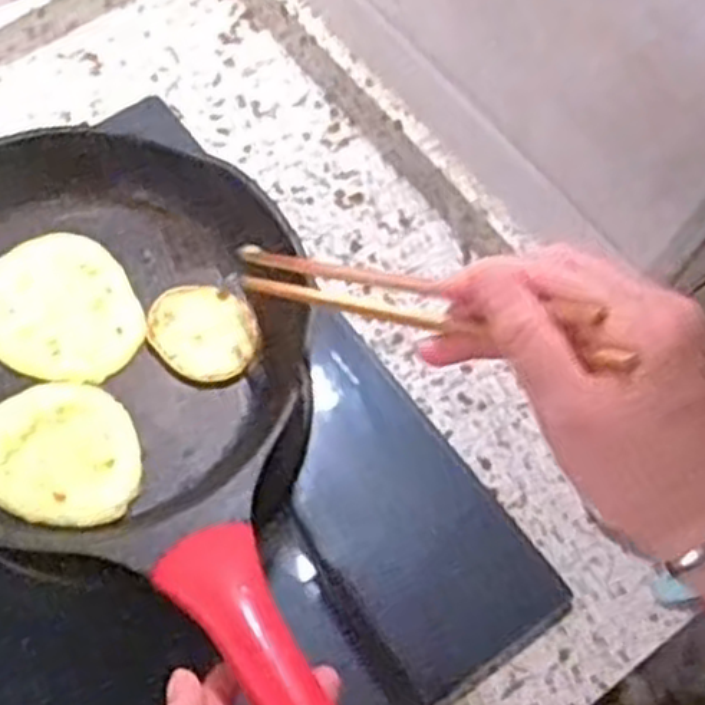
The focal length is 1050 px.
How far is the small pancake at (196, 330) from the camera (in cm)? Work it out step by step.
Opposite edges: (147, 336), (260, 336)
Physical size ≈ 6.4 cm
Size in the image = 260 − 147 = 113 px
Distance from the camera = focal length × physical size ÷ size in the image = 1050 × 6.4 ÷ 113 = 59.5 cm
